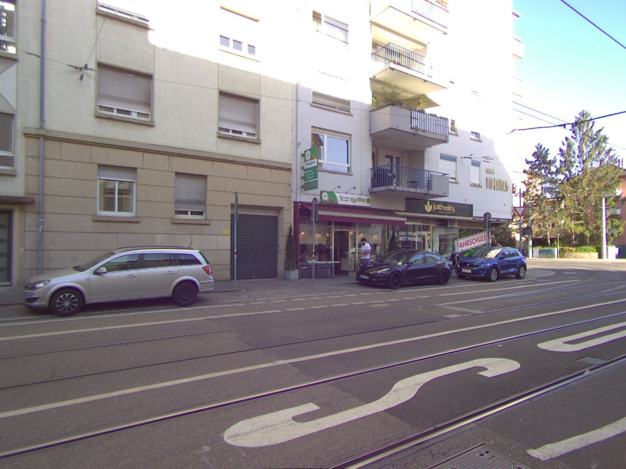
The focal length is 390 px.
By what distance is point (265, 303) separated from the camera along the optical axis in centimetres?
1006

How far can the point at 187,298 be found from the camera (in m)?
10.4

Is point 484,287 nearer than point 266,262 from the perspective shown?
Yes

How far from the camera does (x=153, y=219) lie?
1347cm

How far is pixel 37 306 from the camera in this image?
8.57 m

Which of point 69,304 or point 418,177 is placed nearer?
point 69,304

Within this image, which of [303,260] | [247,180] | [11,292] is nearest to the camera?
[11,292]

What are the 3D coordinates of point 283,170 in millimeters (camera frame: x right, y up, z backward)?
(-1266, 2620, -16466)

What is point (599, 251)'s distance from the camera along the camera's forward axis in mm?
52999

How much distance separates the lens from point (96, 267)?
901 centimetres

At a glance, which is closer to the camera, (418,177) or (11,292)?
(11,292)

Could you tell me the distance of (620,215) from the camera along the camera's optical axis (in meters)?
59.2

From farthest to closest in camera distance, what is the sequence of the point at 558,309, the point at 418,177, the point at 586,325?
the point at 418,177 > the point at 558,309 > the point at 586,325

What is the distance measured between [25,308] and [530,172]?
63533mm

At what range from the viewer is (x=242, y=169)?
15.4 meters

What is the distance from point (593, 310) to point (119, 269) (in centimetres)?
1108

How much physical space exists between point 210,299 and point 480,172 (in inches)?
794

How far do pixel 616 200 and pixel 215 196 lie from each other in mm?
67425

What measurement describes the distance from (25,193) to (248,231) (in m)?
7.49

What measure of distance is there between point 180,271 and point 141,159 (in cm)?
520

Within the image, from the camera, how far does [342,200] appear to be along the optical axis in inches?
717

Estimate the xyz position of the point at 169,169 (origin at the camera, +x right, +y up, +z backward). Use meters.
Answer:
(-5.17, 2.25, -13.78)

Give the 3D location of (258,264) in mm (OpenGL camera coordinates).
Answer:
(-2292, -1205, -16171)
